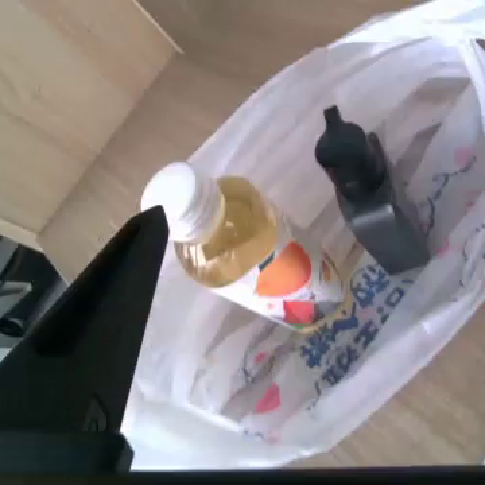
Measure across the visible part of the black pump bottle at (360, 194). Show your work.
Physical size ≈ 3.4 cm
Endpoints: (340, 204), (389, 180)
Apparent size = √((389 − 340)² + (204 − 180)²) = 55 px
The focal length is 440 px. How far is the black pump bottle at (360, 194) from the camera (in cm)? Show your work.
Distance = focal length × physical size / apparent size = 440 × 3.4 / 55 = 27.2 cm
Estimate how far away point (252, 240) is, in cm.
24.9
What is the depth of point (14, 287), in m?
1.718
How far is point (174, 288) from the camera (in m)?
0.350
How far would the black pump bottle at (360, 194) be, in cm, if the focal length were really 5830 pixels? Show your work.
Distance = focal length × physical size / apparent size = 5830 × 3.4 / 55 = 360.4 cm
